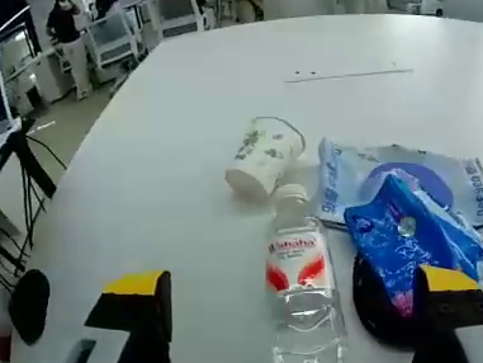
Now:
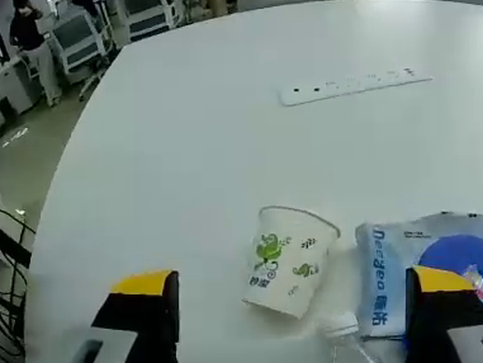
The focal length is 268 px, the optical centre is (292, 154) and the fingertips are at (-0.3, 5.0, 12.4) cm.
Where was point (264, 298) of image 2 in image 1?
[241, 166]
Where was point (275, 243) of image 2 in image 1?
[255, 134]
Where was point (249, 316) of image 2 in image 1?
[230, 201]
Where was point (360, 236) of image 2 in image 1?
[321, 150]
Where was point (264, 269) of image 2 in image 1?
[244, 149]
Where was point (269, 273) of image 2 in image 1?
[247, 151]
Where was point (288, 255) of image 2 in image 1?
[262, 141]
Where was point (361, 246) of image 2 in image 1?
[321, 157]
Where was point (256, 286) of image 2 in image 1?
[237, 159]
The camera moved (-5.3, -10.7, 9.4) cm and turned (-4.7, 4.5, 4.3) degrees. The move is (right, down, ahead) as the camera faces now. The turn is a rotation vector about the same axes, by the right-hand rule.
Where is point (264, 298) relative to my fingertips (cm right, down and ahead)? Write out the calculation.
In image 1: (241, 166)
Lens distortion: too large to triangulate
Depth ≈ 17.0 cm
Right of the camera ≈ -2.0 cm
Down from the camera ≈ 10.3 cm
From the fingertips = (right, down, depth) - fingertips = (-2.0, 10.3, 17.0) - (-0.3, 5.0, 12.4) = (-1.7, 5.3, 4.6) cm
Between the fingers? no
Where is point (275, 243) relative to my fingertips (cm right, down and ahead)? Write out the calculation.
In image 1: (255, 134)
Lens distortion: small
Without the rotation = (255, 134) rotated by (4.7, -4.5, -4.3) degrees = (231, 115)
Shift in y = 115 - 243 = -128 px
Pixels from centre = 115 - 154 = -39 px
Depth = (focal length * move down - pixels from centre * move ahead) / shift = (268 * (-10.7) - (-39) * 9.4) / (-128) = (-2867.6 - (-366.6)) / (-128) = -2501 / (-128) = 19.5 cm
Right of the camera ≈ -1.3 cm
Down from the camera ≈ 6.7 cm
From the fingertips = (right, down, depth) - fingertips = (-1.3, 6.7, 19.5) - (-0.3, 5.0, 12.4) = (-1.0, 1.7, 7.1) cm
Between the fingers? no
